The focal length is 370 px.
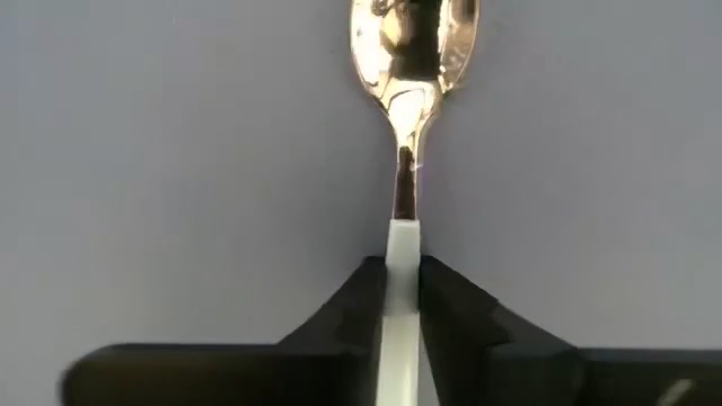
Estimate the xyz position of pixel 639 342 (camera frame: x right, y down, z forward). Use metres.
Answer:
(0.080, 0.040, 0.106)

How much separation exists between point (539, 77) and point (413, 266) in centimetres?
5.4

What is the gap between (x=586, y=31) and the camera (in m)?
0.080

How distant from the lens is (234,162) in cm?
9.0

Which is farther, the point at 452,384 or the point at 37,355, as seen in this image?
the point at 37,355

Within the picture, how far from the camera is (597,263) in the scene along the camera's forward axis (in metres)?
0.098

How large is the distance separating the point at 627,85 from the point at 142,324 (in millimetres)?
142

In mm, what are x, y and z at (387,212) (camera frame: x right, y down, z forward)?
(6, 1, 94)

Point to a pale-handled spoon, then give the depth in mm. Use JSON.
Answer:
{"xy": [407, 107], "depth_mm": 85}

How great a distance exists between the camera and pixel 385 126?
87mm

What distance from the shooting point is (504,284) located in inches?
3.94

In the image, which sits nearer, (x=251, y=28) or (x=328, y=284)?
(x=251, y=28)

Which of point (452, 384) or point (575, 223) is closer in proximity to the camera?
point (452, 384)

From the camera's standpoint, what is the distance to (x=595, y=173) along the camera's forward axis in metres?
0.090

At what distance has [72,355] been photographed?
4.30 inches

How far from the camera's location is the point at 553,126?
0.284 ft

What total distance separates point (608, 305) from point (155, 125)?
12.9 centimetres

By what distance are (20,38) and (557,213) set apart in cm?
13.3
